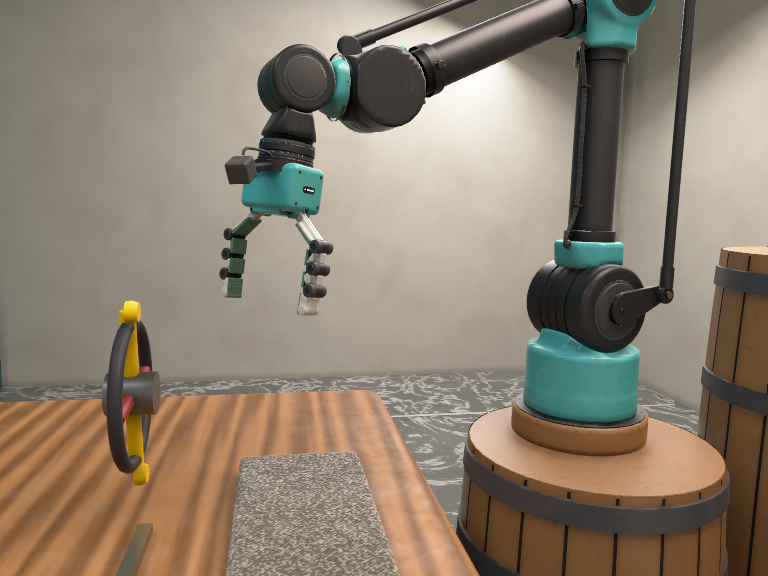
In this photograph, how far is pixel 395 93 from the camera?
2.322ft

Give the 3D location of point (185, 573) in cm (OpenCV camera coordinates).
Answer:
(-20.5, 29.4, 63.9)

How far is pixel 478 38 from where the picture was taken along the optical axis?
76.9 centimetres

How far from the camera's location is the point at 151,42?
3.488m

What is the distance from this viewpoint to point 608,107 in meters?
0.867

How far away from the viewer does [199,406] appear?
1.164 m

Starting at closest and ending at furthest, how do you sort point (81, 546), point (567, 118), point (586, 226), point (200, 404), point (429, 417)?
point (81, 546) → point (586, 226) → point (200, 404) → point (429, 417) → point (567, 118)

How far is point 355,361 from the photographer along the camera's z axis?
3.940m

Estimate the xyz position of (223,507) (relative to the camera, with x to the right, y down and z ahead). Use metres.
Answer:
(-0.202, 0.276, 0.779)

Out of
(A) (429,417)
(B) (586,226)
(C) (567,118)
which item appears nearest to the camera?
(B) (586,226)

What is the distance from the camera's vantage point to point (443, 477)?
2498 mm

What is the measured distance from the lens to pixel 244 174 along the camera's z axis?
0.626 meters

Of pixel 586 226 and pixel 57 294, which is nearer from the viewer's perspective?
pixel 586 226

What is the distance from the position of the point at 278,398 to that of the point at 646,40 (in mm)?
3620

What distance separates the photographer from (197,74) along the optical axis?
3552 mm

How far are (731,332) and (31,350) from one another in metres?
3.698

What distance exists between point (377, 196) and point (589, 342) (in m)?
3.045

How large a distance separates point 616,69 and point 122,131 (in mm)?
3270

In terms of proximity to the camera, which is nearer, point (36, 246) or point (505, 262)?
point (36, 246)

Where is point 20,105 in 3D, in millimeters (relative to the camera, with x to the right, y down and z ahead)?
(-2003, -1006, 3414)

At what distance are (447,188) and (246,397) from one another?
9.456 ft

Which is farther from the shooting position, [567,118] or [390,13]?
[567,118]

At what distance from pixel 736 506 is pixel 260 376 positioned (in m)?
3.188
